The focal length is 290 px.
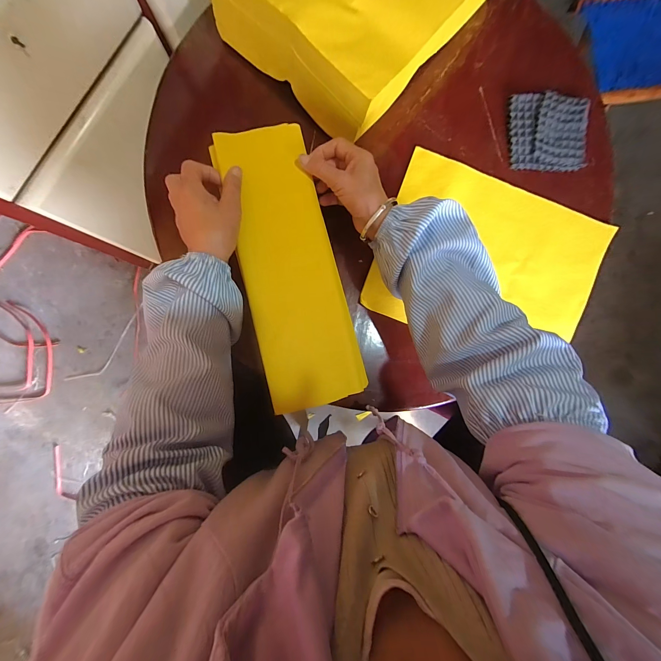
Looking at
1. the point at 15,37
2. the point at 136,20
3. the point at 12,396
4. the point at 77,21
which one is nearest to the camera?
the point at 15,37

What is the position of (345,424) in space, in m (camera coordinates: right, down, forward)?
(0.050, 0.309, 0.950)

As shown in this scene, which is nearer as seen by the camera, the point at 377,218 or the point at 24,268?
the point at 377,218

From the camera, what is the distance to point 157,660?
0.475ft

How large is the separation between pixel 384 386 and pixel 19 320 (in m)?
1.106

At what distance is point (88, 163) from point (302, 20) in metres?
0.397

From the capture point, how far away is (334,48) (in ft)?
1.109

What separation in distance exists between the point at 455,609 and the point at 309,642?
0.302 feet

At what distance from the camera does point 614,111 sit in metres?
1.280

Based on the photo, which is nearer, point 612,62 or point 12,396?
point 612,62

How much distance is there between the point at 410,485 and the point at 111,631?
0.752 ft

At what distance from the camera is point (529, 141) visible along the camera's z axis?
466 millimetres

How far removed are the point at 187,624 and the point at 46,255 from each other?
114.6 cm

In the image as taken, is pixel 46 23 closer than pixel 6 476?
Yes

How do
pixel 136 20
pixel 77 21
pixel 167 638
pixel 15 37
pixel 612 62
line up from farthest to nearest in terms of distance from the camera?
1. pixel 612 62
2. pixel 136 20
3. pixel 77 21
4. pixel 15 37
5. pixel 167 638

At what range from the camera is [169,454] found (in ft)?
0.878

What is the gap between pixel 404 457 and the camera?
301 mm

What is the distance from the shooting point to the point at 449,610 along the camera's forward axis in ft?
0.582

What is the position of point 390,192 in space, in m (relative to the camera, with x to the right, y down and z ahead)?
(0.095, -0.218, 0.458)

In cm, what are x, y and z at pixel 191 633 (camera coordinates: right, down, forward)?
(-7.5, 16.3, 15.6)

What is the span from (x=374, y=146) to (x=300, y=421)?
0.772 metres

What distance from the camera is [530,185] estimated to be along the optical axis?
1.594 feet

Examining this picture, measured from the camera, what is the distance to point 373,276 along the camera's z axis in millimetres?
451
